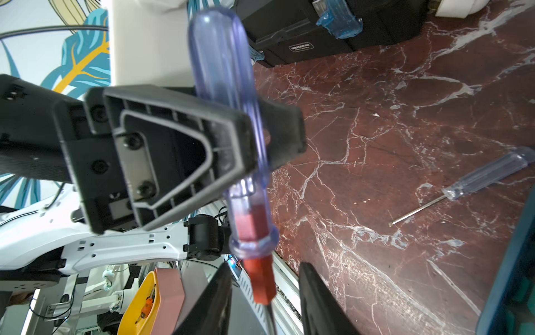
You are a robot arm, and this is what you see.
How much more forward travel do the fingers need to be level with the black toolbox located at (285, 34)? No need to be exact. approximately 36 centimetres
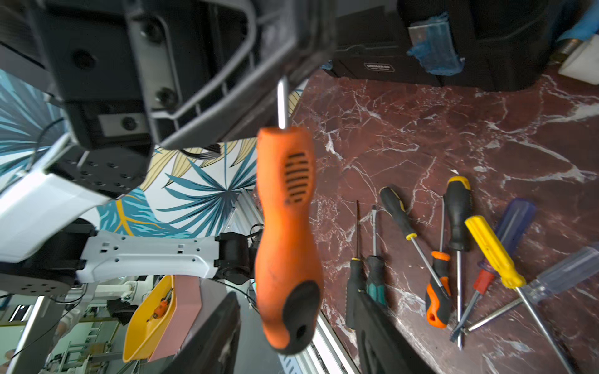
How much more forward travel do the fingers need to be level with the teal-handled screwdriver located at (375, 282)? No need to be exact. approximately 15 centimetres
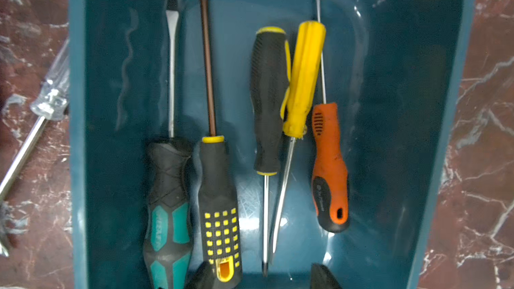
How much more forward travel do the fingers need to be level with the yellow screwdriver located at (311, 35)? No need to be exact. approximately 9 centimetres
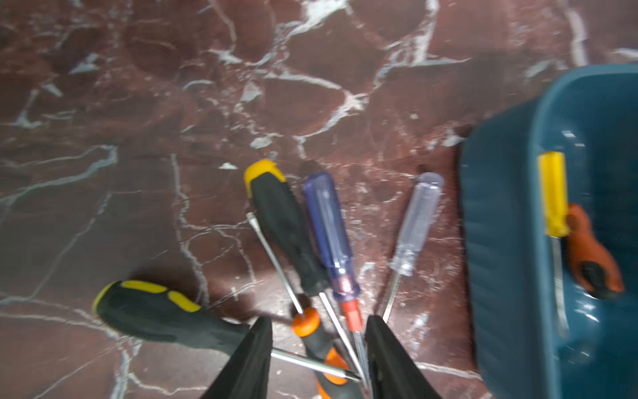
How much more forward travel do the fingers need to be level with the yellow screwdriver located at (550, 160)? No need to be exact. approximately 12 centimetres
